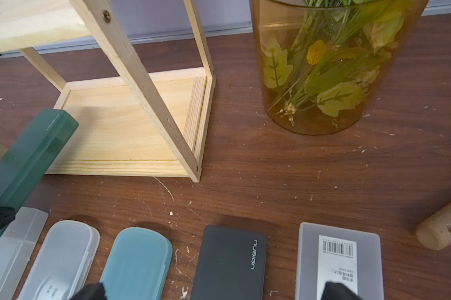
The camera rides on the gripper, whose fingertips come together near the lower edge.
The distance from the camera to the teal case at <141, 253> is 28cm.
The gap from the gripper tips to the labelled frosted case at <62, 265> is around 29cm.
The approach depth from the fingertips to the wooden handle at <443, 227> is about 10cm.
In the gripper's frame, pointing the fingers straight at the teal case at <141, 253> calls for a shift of 7cm left and 13cm down.
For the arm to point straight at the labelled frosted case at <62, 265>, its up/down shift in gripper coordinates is 16cm down.
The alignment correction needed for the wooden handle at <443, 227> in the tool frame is 21cm right and 5cm down.
